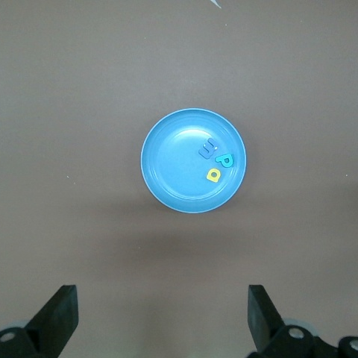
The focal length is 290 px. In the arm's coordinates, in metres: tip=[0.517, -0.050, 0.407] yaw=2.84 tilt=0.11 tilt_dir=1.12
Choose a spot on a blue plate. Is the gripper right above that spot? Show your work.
Blue plate: at (165, 179)
Going straight down, the gripper lands at: (179, 173)
Error right in the picture ≈ -0.029 m
Error up in the picture ≈ -0.010 m
Picture right, in the arm's axes = (cos(yaw), sin(yaw)) = (cos(2.84), sin(2.84)) = (-0.955, 0.297)
Picture up, in the arm's axes = (-sin(yaw), cos(yaw)) = (-0.297, -0.955)
Move = error right × picture right + error up × picture up = -0.029 × (-0.955, 0.297) + (-0.010) × (-0.297, -0.955) = (0.031, 0.001) m
Target = tip + move = (0.517, -0.050) + (0.031, 0.001) = (0.548, -0.049) m
Distance to move = √(0.031² + 0.001²) = 0.031 m
Lined up (within 0.02 m)? 0.031 ≥ 0.02, so no
